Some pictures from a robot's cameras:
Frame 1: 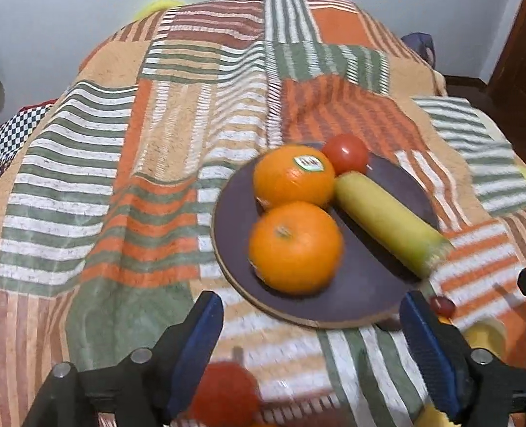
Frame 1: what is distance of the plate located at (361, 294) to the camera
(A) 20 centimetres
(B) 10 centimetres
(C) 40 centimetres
A
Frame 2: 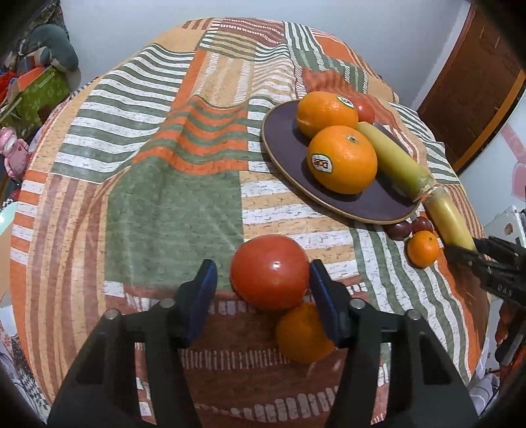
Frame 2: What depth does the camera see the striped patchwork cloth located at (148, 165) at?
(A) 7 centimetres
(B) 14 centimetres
B
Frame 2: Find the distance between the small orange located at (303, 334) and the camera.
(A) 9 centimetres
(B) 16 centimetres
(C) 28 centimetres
A
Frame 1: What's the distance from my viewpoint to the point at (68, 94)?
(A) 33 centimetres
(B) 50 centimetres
A
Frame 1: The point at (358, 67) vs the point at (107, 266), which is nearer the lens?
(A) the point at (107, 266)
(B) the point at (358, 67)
A
